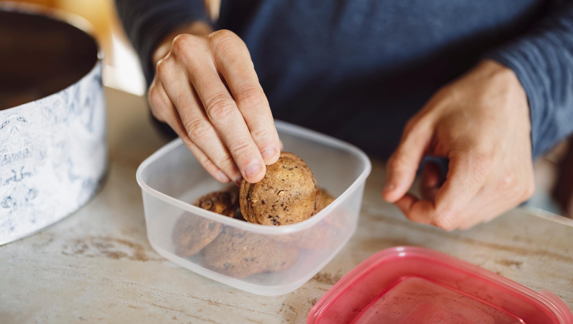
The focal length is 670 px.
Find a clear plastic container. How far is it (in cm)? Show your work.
Pixel: (243, 238)
Opposite edges: (146, 222), (358, 210)
Apparent size = √((358 − 146)² + (222 − 210)²) = 212 px
Actual size ≈ 17.1 cm
Depth = focal length × actual size ÷ apparent size = 670 × 17.1 ÷ 212 = 54.0 cm
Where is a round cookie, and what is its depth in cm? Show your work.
Pixel: (281, 194)
Opposite edges: (242, 213), (314, 177)
Apparent size = √((314 − 242)² + (213 − 177)²) = 80 px
Actual size ≈ 6.3 cm
Depth = focal length × actual size ÷ apparent size = 670 × 6.3 ÷ 80 = 52.8 cm
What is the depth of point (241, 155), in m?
0.518
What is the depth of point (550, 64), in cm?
65.2
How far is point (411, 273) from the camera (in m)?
0.558
